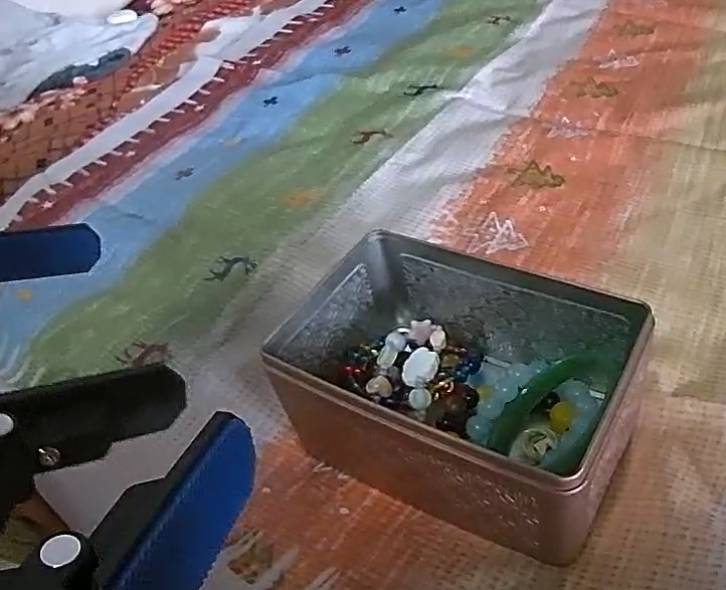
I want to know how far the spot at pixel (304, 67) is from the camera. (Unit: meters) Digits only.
0.596
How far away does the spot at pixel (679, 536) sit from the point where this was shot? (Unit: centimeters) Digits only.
20.9
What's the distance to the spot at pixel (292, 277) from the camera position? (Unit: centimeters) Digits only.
37.4
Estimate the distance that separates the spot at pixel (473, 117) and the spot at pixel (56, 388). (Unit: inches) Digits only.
16.1
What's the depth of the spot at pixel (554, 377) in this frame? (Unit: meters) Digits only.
0.273
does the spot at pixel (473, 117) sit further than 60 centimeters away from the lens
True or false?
False
